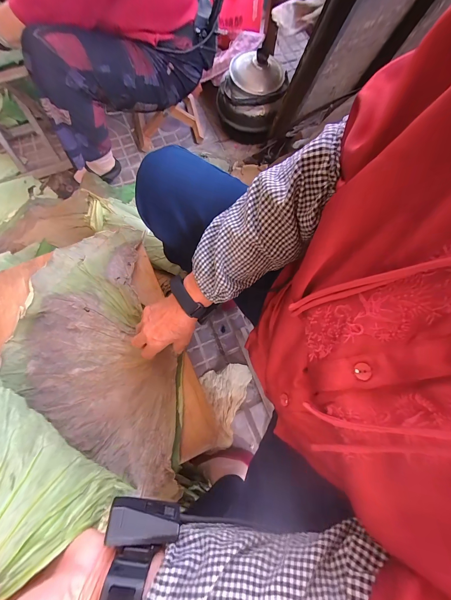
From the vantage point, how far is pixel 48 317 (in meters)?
0.499

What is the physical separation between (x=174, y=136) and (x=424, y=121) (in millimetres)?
1068

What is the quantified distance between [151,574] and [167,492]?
0.242 metres

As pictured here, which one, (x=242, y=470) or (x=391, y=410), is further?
(x=242, y=470)

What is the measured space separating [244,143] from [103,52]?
0.574 meters

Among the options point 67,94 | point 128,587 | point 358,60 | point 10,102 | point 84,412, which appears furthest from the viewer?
point 10,102

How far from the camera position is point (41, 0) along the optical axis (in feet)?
1.755

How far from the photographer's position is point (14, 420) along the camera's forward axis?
36.0 cm

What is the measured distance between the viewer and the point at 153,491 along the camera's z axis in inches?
17.28

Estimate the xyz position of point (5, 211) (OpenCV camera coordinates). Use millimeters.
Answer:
(-762, -307, 888)

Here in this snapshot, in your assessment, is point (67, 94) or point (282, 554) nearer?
point (282, 554)

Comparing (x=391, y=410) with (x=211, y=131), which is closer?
(x=391, y=410)

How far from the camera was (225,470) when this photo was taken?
0.579 meters

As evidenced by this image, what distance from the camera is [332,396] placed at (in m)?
0.213

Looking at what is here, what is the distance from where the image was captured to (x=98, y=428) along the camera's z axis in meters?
0.448

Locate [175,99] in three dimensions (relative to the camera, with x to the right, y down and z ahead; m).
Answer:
(-0.149, -0.603, 0.769)

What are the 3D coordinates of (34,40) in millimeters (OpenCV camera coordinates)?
(-366, -498, 490)

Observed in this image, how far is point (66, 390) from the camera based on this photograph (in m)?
0.465

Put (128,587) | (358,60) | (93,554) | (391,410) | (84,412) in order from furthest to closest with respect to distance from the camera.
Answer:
(358,60) > (84,412) > (93,554) > (128,587) > (391,410)

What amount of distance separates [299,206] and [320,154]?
0.055 meters

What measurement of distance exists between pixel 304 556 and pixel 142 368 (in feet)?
1.170

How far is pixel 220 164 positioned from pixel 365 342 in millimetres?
923

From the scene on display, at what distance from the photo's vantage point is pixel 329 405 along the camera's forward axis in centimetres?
21.6
